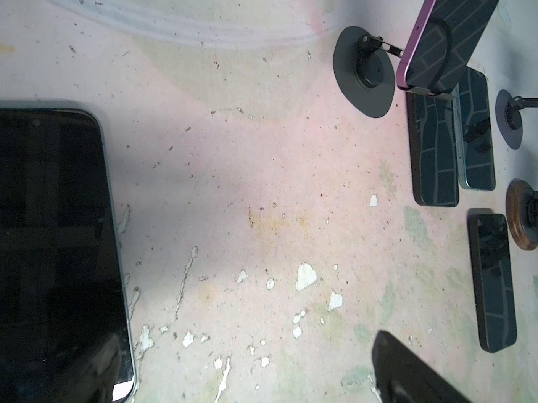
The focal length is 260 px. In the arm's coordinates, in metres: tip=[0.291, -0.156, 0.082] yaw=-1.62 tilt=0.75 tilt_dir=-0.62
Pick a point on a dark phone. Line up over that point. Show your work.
Dark phone: at (18, 254)
Going straight down, the gripper lands at: (188, 300)
Gap right in the image ~ -0.083 m
Gap up in the image ~ 0.030 m
Image right, in the arm's axes = (cos(yaw), sin(yaw)) = (cos(-1.62), sin(-1.62)) = (-0.049, -0.999)
Image up, in the arm's axes = (-sin(yaw), cos(yaw)) = (0.999, -0.049)
Move = gap right * image right + gap up * image up = -0.083 * (-0.049, -0.999) + 0.030 * (0.999, -0.049) = (0.034, 0.081) m
New position = tip + move = (0.291, -0.156) + (0.034, 0.081) = (0.325, -0.075) m
Distance to move = sqrt(0.034**2 + 0.081**2) = 0.088 m
Lined up already (within 0.02 m)? 0.088 >= 0.02, so no
